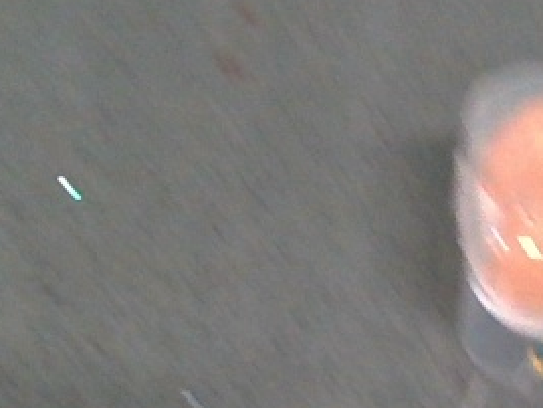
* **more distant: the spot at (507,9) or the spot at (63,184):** The spot at (507,9)
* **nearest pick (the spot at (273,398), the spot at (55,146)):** The spot at (273,398)
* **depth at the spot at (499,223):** 24.9 cm
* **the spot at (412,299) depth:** 29.0 cm
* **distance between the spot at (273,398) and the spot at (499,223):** 9.2 cm
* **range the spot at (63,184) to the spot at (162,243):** 5.4 cm
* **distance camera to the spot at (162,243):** 31.3 cm
